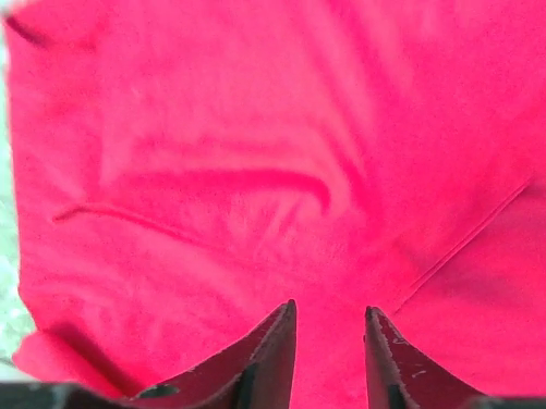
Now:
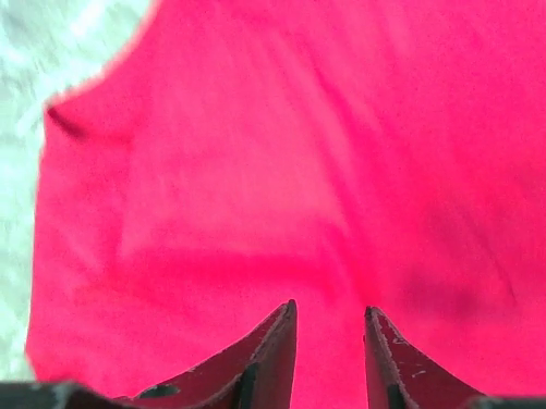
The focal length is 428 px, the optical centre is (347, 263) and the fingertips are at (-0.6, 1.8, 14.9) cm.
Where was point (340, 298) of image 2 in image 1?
[341, 208]
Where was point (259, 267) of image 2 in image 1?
[251, 179]
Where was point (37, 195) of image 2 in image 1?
[10, 117]
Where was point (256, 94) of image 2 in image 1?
out of view
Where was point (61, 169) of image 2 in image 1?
[29, 85]
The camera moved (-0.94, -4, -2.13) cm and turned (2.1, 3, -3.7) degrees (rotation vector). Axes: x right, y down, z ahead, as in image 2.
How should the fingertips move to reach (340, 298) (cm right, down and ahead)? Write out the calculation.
In image 1: (341, 208)
Lens distortion: small
Without the rotation = (341, 208) rotated by (-2.1, -3, 3.7) degrees = (322, 223)
Disparity in y = 223 - 298 = -75 px
Pixels from centre = 223 - 263 = -40 px
Depth = (focal length * move down - pixels from centre * move ahead) / disparity = (428 * (-4) - (-40) * (-2.13)) / (-75) = (-1712 - 85.2) / (-75) = -1797.2 / (-75) = 24.0 cm
Right of the camera = (x - centre x) * depth / focal length = (340 - 347) * 24.0 / 428 = -0.4 cm
Down from the camera = (y - centre y) * depth / focal length = (298 - 263) * 24.0 / 428 = 2.0 cm
From the fingertips = (right, down, depth) - fingertips = (-0.4, 2.0, 24.0) - (-0.6, 1.8, 14.9) = (0.2, 0.2, 9.1) cm
Between the fingers? no
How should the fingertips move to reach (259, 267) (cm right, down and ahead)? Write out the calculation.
In image 1: (251, 179)
Lens distortion: small
Without the rotation = (251, 179) rotated by (-2.1, -3, 3.7) degrees = (233, 187)
Disparity in y = 187 - 267 = -80 px
Pixels from centre = 187 - 263 = -76 px
Depth = (focal length * move down - pixels from centre * move ahead) / disparity = (428 * (-4) - (-76) * (-2.13)) / (-80) = (-1712 - 161.88) / (-80) = -1873.88 / (-80) = 23.4 cm
Right of the camera = (x - centre x) * depth / focal length = (259 - 347) * 23.4 / 428 = -4.8 cm
Down from the camera = (y - centre y) * depth / focal length = (267 - 263) * 23.4 / 428 = 0.2 cm
From the fingertips = (right, down, depth) - fingertips = (-4.8, 0.2, 23.4) - (-0.6, 1.8, 14.9) = (-4.2, -1.6, 8.5) cm
Between the fingers? no
